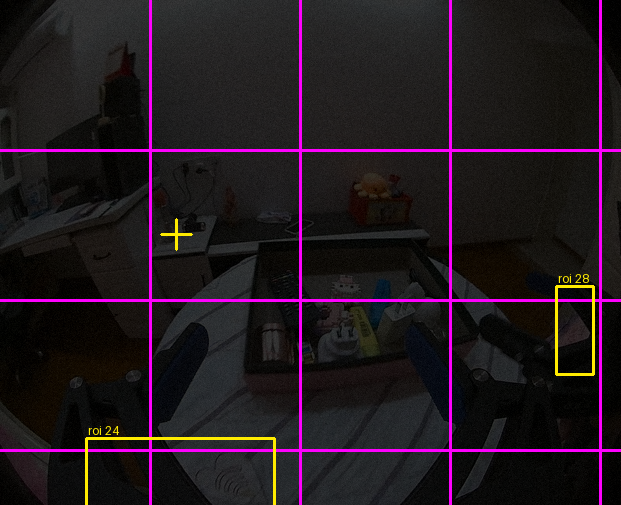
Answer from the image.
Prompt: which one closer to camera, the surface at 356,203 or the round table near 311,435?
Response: Pretty sure it's the round table near 311,435.

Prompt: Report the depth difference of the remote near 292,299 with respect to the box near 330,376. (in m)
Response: It's 0.092m farther away.

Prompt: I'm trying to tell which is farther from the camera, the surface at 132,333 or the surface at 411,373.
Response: The surface at 132,333, I'd say.

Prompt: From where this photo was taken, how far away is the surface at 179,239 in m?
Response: 1.078m from the camera.

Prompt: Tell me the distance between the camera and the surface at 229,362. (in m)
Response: The depth is 0.263m.

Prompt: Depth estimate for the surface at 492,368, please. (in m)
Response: The depth is 0.226m.

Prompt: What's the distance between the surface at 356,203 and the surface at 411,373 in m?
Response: 1.181m or so.

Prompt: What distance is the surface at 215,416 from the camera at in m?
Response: The surface at 215,416 sits about 0.201m away.

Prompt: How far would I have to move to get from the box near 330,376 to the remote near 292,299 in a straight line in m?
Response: They're about 0.120m apart.

